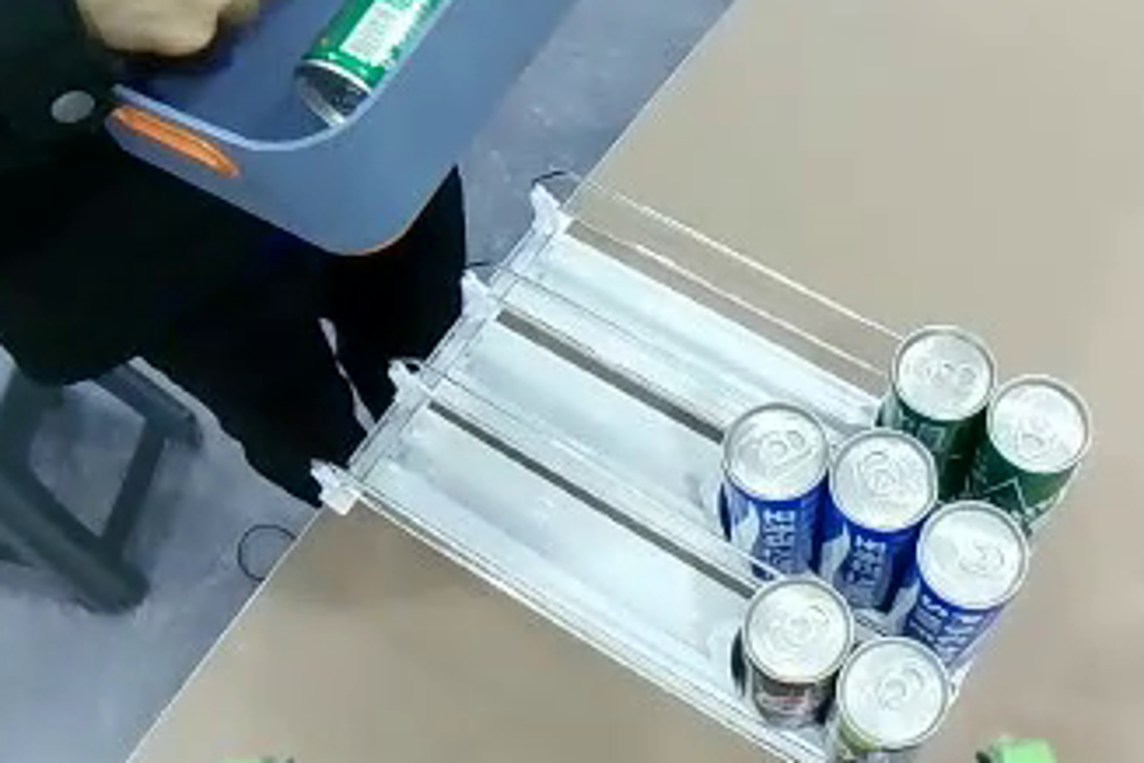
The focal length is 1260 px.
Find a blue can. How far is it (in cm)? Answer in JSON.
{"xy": [771, 446], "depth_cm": 59.4}
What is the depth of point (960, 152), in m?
0.83
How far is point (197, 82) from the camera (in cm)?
54.7
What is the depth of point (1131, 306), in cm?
76.5
